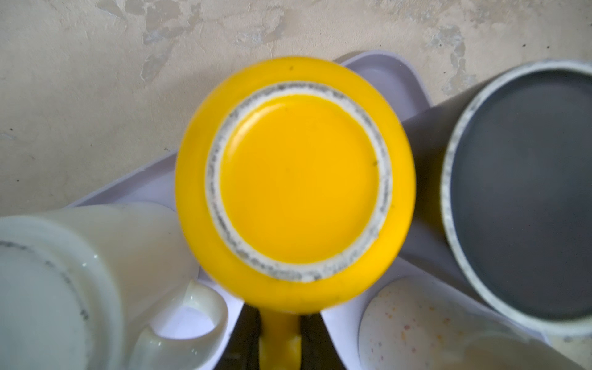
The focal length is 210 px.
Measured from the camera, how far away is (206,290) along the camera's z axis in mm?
129

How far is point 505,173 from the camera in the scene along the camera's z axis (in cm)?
6.3

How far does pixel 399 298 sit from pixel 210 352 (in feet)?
0.39

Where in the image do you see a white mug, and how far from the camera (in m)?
(63, 281), 0.072 m

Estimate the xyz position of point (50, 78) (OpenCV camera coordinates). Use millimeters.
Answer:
(-178, -71, 157)

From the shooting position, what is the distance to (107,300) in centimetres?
7.6

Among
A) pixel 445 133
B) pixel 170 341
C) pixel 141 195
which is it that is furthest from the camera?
pixel 141 195

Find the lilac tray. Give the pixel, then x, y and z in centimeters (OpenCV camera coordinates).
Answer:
(378, 70), at (7.3, -7.8, 16.1)

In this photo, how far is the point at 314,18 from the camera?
6.53 inches

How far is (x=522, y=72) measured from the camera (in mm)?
63

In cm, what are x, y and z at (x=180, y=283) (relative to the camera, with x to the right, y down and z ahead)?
(-5.7, 5.4, 11.4)

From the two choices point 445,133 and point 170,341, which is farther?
point 170,341

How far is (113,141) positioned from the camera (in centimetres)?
15.7

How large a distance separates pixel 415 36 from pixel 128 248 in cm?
23.5

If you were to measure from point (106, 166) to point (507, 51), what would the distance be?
330 millimetres

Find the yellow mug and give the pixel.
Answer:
[294, 179]

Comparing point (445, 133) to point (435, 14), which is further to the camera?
point (435, 14)

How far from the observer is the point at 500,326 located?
0.10 m

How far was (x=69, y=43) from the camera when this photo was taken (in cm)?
15.8
